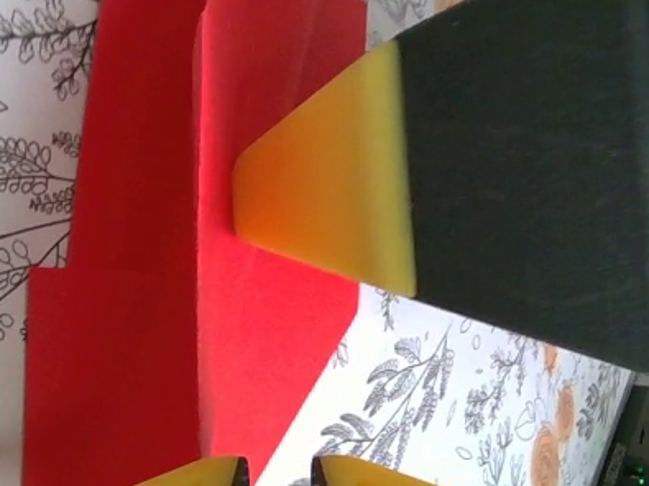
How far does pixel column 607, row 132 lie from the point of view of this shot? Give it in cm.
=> 8.5
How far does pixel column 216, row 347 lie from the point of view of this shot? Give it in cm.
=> 13.3
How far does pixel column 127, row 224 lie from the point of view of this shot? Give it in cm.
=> 12.1
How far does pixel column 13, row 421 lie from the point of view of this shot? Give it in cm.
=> 10.1
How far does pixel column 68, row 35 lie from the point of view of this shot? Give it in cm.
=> 11.4
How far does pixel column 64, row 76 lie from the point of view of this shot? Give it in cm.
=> 11.3
